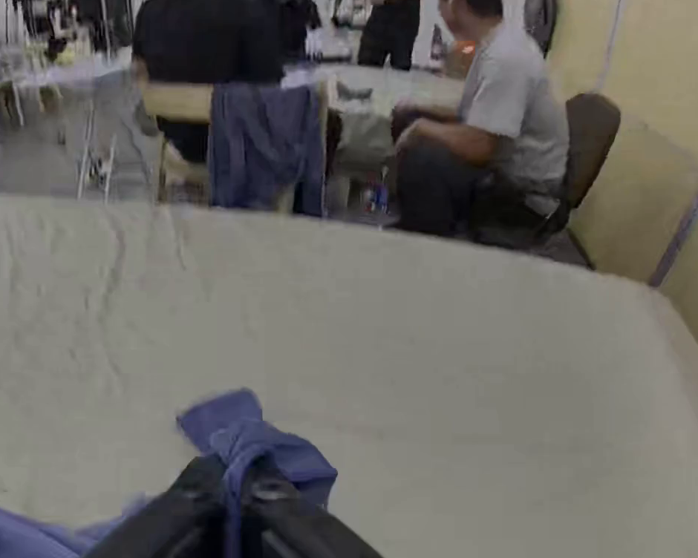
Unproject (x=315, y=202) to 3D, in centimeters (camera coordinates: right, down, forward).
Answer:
(-10.6, -25.0, 137.2)

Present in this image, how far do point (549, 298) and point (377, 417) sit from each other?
50.0cm

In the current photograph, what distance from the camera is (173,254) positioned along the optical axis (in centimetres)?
78.7

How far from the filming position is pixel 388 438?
0.545 m

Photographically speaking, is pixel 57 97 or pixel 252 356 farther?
pixel 57 97

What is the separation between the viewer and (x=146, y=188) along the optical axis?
6.579 ft

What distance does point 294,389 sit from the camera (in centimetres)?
58.6

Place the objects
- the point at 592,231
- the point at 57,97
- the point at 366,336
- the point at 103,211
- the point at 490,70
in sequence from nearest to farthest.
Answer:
the point at 366,336 → the point at 103,211 → the point at 490,70 → the point at 592,231 → the point at 57,97

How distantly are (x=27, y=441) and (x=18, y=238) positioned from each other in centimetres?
57.9

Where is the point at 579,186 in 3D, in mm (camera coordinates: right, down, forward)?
(731, -276, 1197)

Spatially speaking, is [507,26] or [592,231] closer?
[507,26]

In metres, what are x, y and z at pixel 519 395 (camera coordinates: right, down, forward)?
(0.277, 0.180, 0.632)

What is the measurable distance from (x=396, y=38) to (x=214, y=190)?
2.488 metres

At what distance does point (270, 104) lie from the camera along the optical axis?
3.509ft

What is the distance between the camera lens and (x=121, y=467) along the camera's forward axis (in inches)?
17.19

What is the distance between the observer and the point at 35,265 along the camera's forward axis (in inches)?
27.52

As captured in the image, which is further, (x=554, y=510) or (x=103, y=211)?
(x=103, y=211)

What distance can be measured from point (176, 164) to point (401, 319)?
987mm

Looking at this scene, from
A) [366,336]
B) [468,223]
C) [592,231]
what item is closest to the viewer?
[366,336]

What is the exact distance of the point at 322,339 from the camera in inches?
26.34

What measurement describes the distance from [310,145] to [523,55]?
0.691 metres

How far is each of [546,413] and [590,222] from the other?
5.447 ft

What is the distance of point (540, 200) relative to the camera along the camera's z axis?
1.213m
